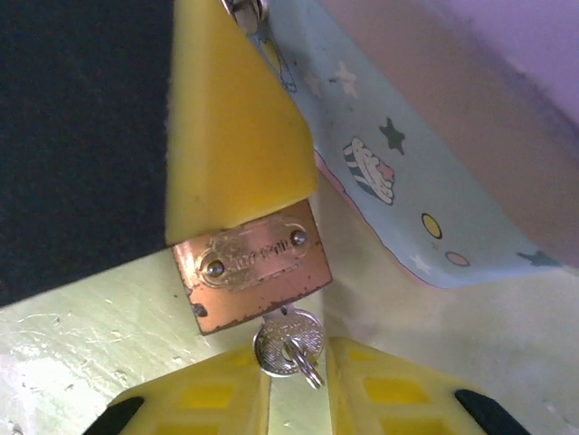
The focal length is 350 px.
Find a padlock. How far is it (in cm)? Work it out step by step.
Pixel: (253, 267)
Edge pixels: (185, 291), (321, 245)
Apparent size = sqrt((321 - 185)^2 + (291 - 245)^2) = 144 px
Actual size ≈ 2.9 cm
Depth = focal length * actual size / apparent size = 350 * 2.9 / 144 = 7.0 cm
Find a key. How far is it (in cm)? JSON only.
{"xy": [289, 344], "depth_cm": 8.2}
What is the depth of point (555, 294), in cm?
9.9
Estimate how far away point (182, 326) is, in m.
0.099
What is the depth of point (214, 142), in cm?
4.9
